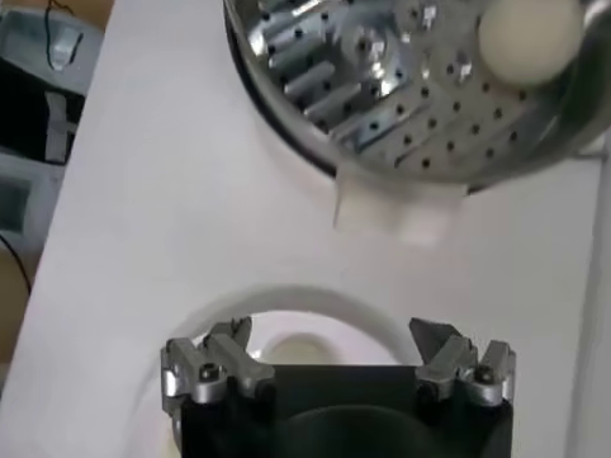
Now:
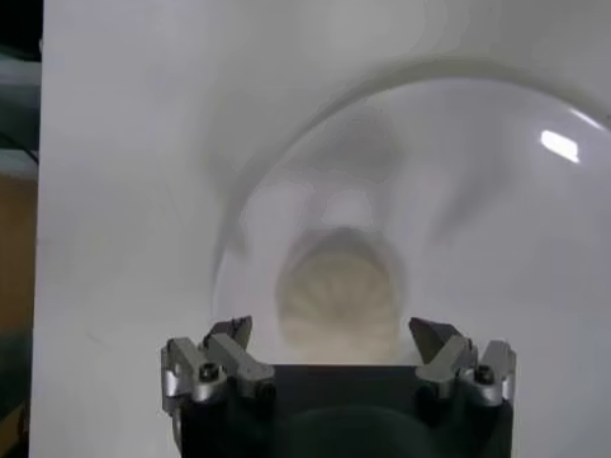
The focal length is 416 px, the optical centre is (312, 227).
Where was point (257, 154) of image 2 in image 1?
[178, 329]
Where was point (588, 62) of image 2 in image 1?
[397, 299]
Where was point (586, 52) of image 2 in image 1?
[396, 292]
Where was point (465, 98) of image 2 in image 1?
[314, 316]
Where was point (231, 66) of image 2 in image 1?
[170, 270]
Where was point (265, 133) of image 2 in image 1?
[185, 316]
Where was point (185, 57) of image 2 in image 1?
[141, 259]
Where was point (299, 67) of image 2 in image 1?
[215, 277]
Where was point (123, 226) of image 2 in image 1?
[76, 366]
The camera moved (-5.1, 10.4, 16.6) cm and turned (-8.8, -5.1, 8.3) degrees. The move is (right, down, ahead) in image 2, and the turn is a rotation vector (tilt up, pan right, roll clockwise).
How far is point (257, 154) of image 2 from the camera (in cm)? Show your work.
In image 1: (178, 329)
Lens distortion: small
Corrected for the turn = (178, 329) rotated by (8.8, 5.1, -8.3) degrees = (232, 276)
Shift in y = 276 - 154 = 122 px
Pixels from centre = 276 - 227 = 49 px
Depth = (focal length × move down - pixels from centre × move ahead) / shift = (416 × 10.4 - 49 × 16.6) / 122 = (4326.4 - 813.4) / 122 = 3513 / 122 = 28.8 cm
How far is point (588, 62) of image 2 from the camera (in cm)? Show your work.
In image 1: (397, 299)
Lens distortion: small
Corrected for the turn = (397, 299) rotated by (8.8, 5.1, -8.3) degrees = (440, 220)
Shift in y = 220 - 62 = 158 px
Pixels from centre = 220 - 227 = -7 px
Depth = (focal length × move down - pixels from centre × move ahead) / shift = (416 × 10.4 - (-7) × 16.6) / 158 = (4326.4 - (-116.2)) / 158 = 4442.6 / 158 = 28.1 cm
